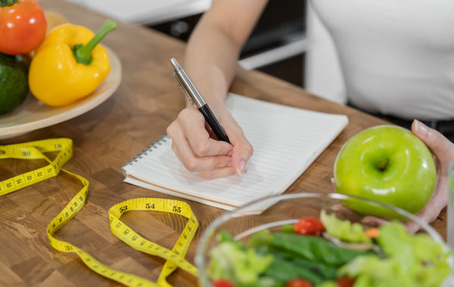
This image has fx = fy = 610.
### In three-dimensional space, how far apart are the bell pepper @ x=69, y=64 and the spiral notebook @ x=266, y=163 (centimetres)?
Approximately 22.3 centimetres.

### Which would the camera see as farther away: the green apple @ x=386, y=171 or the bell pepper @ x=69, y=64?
Farther: the bell pepper

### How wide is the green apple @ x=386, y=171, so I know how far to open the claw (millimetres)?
I'd say 78 millimetres.

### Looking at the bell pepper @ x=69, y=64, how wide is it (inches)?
My estimate is 2.8 inches.

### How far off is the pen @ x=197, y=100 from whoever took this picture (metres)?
The depth is 0.569 metres.

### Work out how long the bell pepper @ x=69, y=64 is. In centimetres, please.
It's about 11.0 centimetres long.

